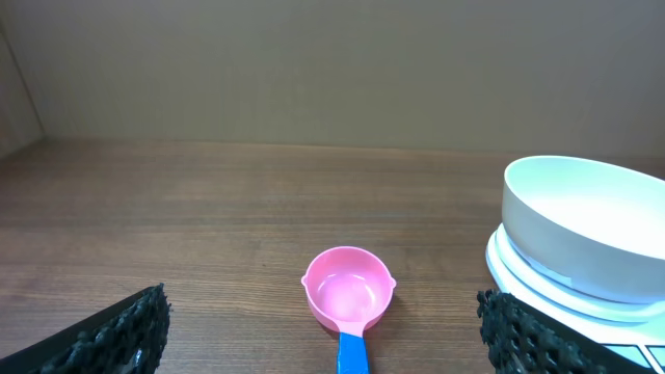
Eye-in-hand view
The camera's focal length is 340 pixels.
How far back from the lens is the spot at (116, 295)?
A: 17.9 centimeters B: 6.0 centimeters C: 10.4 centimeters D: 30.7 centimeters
D

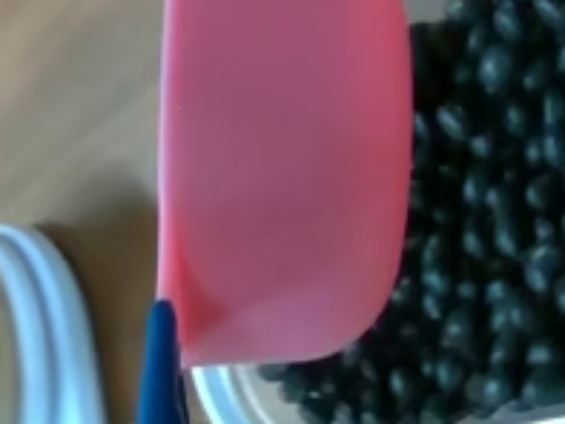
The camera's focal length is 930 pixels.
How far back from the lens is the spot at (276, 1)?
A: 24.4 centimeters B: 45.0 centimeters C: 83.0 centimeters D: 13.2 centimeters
D

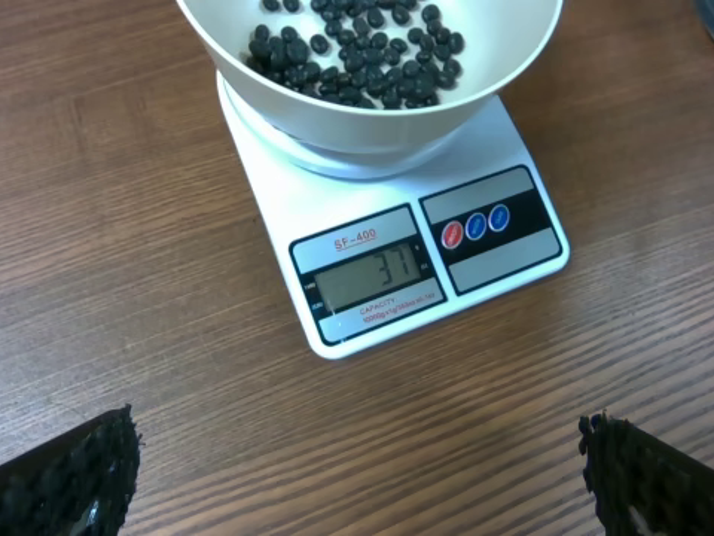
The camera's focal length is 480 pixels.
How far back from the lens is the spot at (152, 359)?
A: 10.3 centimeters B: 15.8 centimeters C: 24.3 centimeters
C

